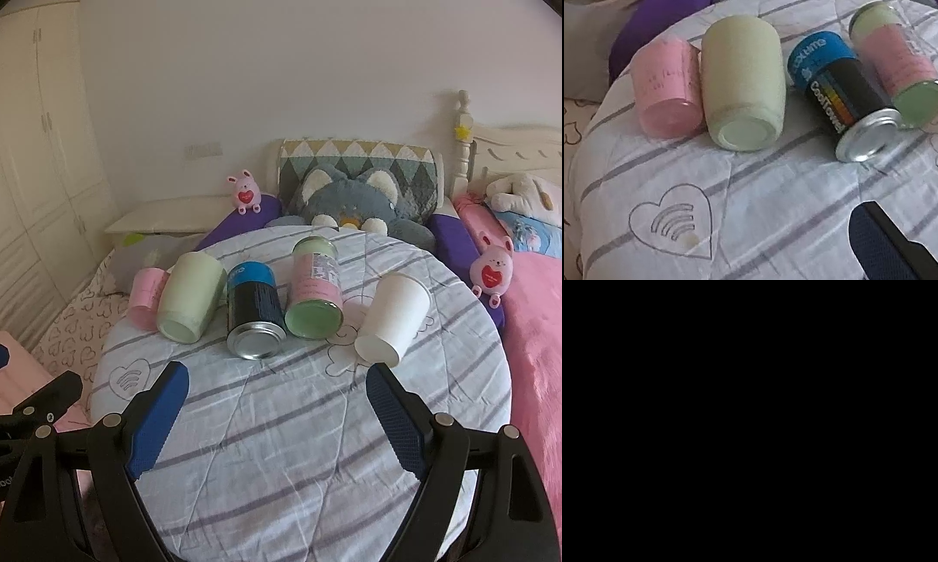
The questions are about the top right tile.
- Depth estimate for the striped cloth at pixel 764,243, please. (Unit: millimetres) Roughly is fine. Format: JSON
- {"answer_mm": 239}
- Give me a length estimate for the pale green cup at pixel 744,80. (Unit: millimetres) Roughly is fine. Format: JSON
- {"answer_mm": 123}
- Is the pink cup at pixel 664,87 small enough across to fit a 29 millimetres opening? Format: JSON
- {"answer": false}
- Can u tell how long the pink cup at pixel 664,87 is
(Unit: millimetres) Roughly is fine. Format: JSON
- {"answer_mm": 91}
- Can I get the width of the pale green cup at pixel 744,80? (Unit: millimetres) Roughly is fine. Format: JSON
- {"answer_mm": 71}
